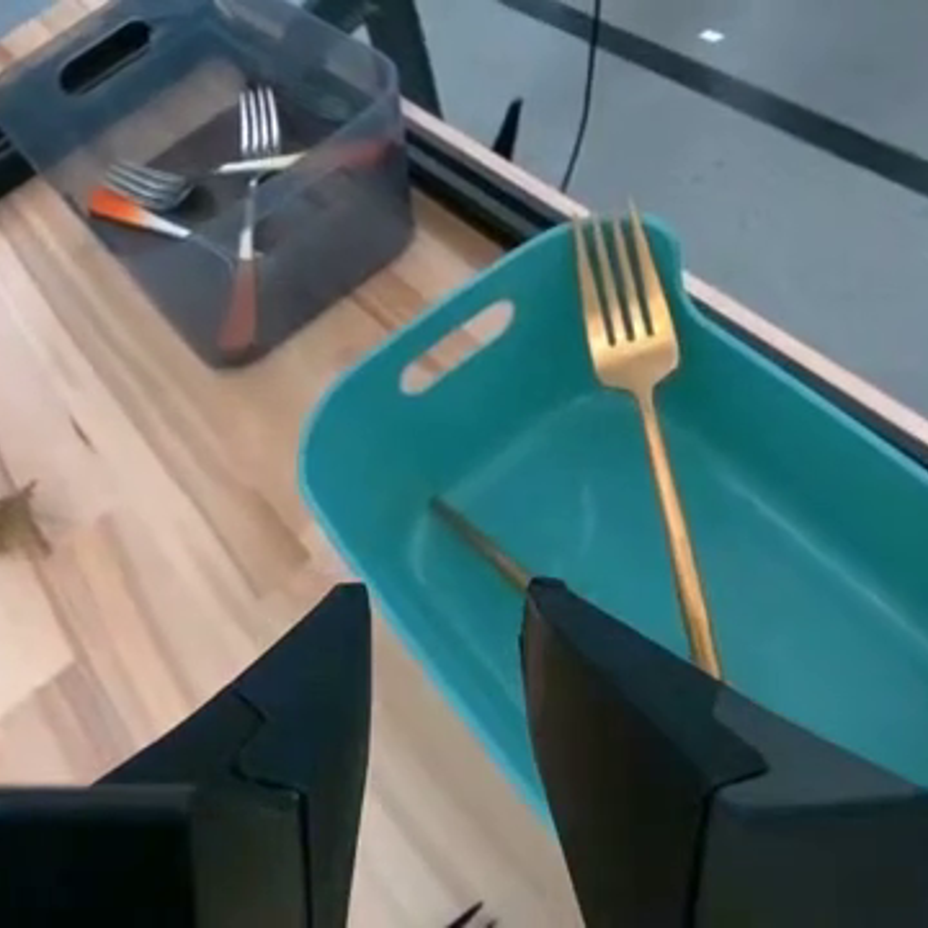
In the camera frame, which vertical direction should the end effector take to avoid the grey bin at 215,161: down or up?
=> down
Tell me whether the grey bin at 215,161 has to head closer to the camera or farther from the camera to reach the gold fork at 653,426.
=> closer
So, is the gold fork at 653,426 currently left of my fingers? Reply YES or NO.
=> NO
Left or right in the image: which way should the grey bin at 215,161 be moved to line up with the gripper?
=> right
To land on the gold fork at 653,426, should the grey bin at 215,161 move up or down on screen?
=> down
